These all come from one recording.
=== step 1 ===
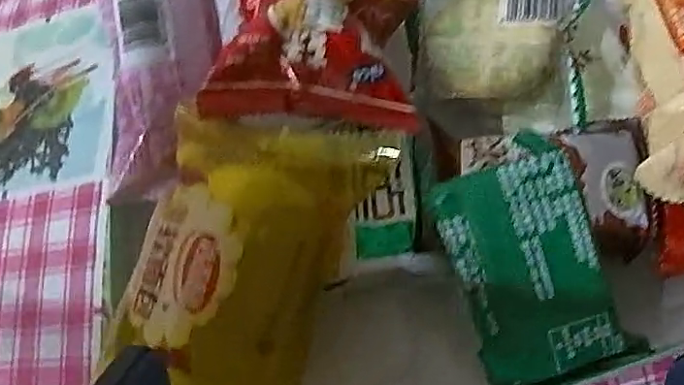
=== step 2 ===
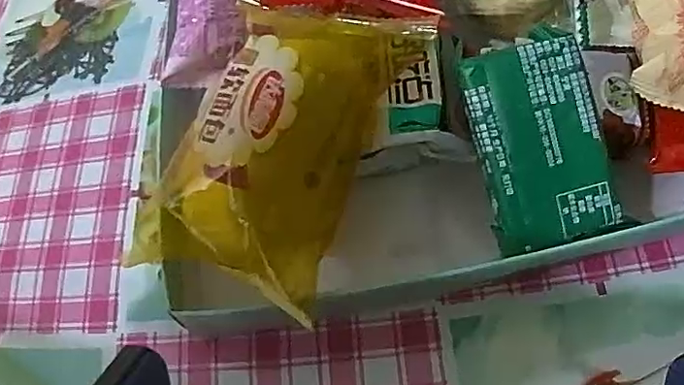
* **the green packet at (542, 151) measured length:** 2.7 in.
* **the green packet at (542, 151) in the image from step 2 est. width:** 1.7 in.
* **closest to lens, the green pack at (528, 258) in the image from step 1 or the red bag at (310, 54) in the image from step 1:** The green pack.
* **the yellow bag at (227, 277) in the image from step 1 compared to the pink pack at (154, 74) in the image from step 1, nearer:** The yellow bag.
